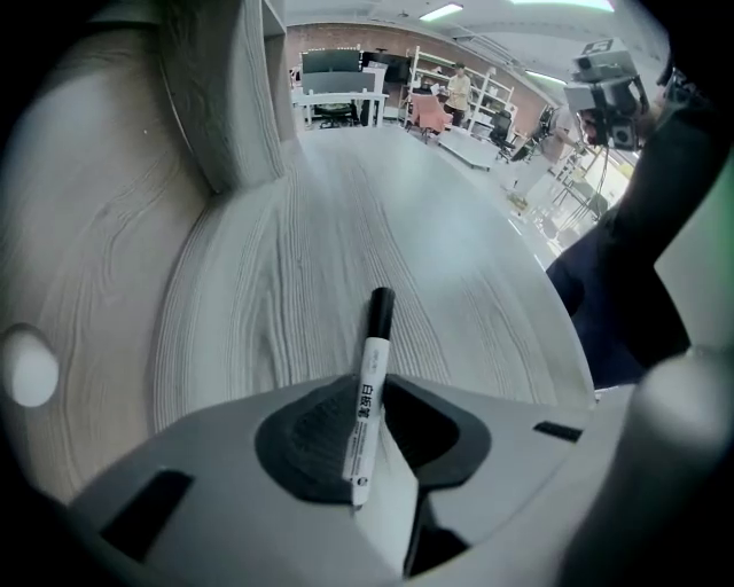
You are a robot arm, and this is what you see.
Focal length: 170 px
**Question:** Can you tell how far the black cap located at (381, 312) is from the camera?
**Answer:** Looks like 132 mm.

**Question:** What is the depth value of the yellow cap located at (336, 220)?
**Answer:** I can't answer that: there isn't a yellow cap in the photo.

